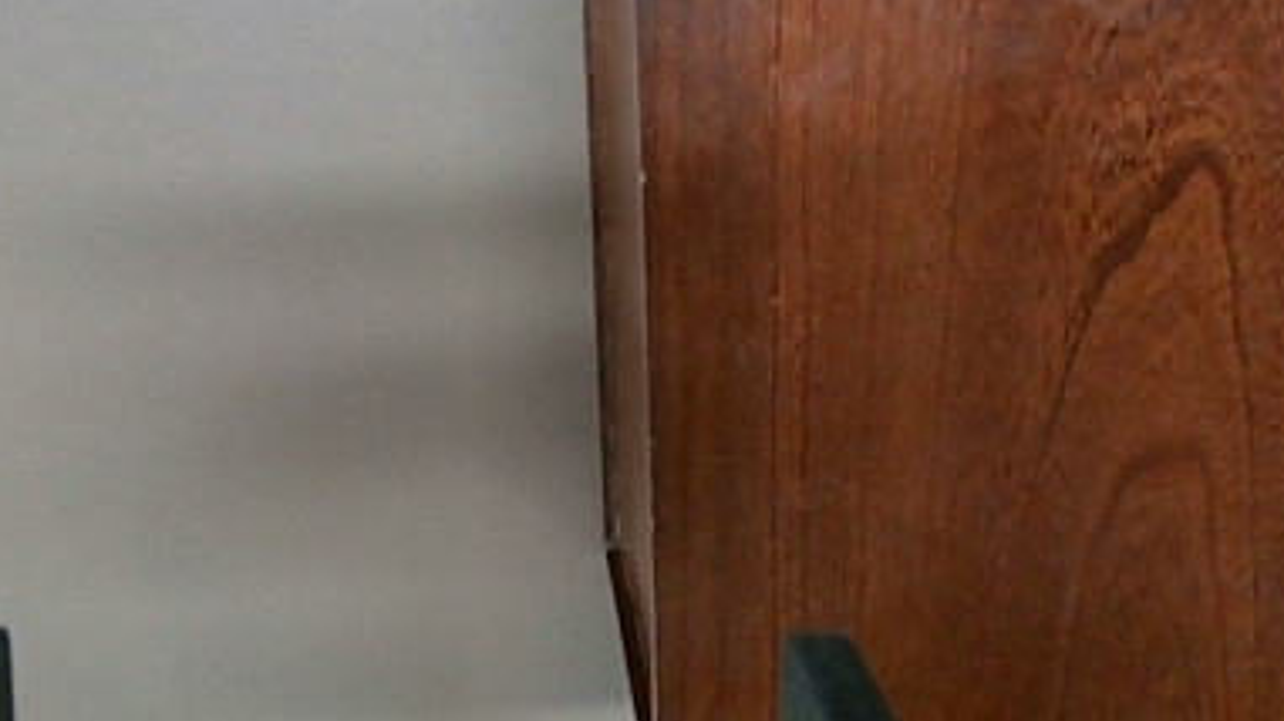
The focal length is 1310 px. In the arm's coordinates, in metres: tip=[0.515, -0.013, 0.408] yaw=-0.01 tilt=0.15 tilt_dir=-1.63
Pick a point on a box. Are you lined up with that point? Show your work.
Box: at (1080, 261)
Where the gripper would land: (464, 91)
Gap right in the picture: about 0.179 m
Gap up in the picture: about -0.015 m
Picture right, in the arm's axes = (cos(yaw), sin(yaw)) = (cos(-0.01), sin(-0.01)) = (1.000, -0.010)
Picture up, in the arm's axes = (-sin(yaw), cos(yaw)) = (0.010, 1.000)
Move = gap right * picture right + gap up * picture up = 0.179 * (1.000, -0.010) + (-0.015) * (0.010, 1.000) = (0.179, -0.017) m
Goal = tip + move = (0.515, -0.013) + (0.179, -0.017) = (0.694, -0.030) m
Distance to move = sqrt(0.179^2 + (-0.017)^2) = 0.180 m
Lined up (within 0.02 m)? 0.180 >= 0.02, so no
